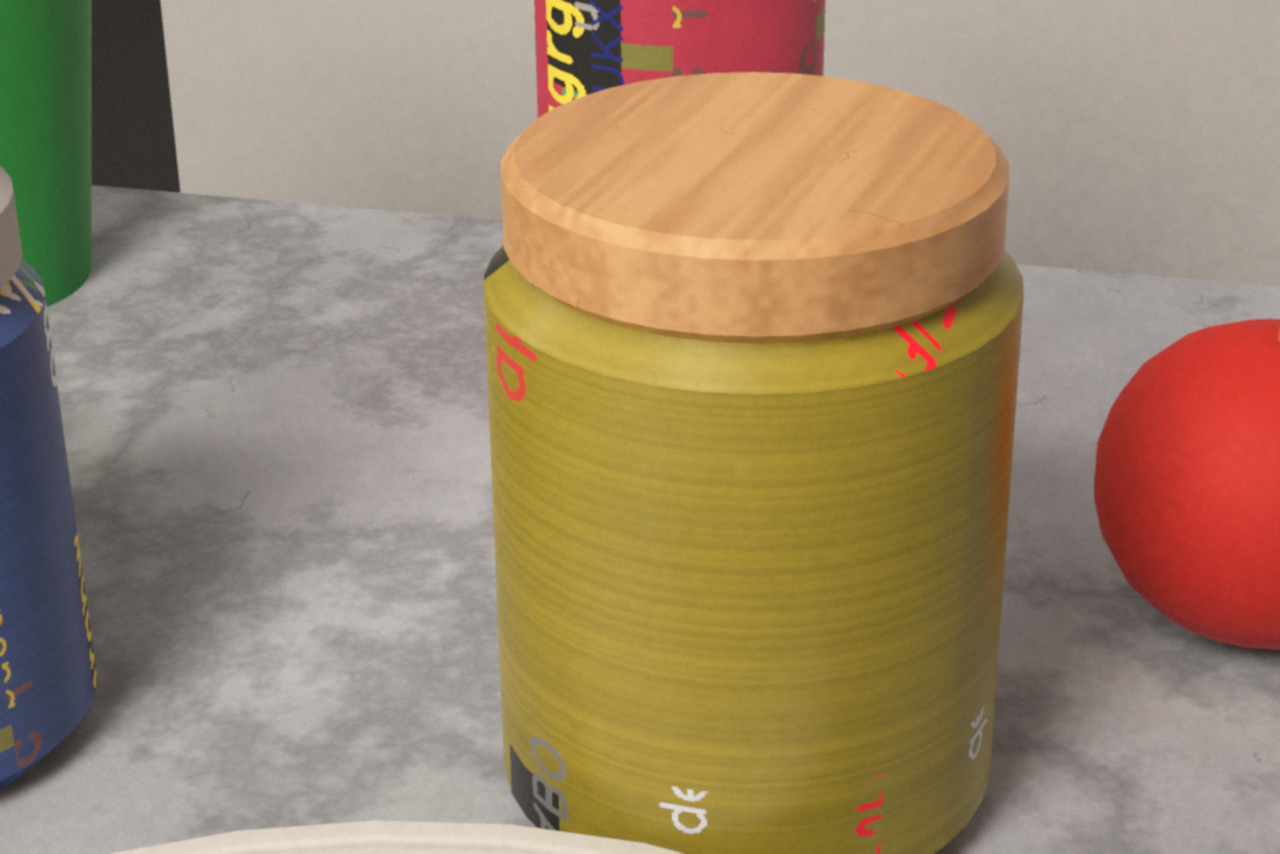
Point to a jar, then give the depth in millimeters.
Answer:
(752, 463), 317 millimeters

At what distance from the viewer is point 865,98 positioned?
358 mm

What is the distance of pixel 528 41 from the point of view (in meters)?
0.933

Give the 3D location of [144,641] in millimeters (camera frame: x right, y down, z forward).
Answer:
(-91, 39, 428)

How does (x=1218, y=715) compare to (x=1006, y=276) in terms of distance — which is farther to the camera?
(x=1218, y=715)

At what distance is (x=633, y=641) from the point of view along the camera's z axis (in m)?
0.335

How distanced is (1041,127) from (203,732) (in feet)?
1.872

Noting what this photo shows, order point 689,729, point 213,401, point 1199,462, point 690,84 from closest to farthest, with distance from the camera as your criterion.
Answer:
point 689,729, point 690,84, point 1199,462, point 213,401

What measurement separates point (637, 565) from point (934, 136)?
0.077m

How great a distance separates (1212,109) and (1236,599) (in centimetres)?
51.4

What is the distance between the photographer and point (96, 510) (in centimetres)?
47.3

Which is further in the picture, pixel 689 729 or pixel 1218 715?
pixel 1218 715

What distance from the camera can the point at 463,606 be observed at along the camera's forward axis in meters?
0.438

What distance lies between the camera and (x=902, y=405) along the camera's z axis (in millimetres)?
318

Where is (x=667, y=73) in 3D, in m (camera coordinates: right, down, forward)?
(0.006, -0.076, 0.506)

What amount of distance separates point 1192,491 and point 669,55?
166mm

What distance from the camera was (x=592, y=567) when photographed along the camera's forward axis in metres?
0.333

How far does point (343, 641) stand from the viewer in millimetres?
428
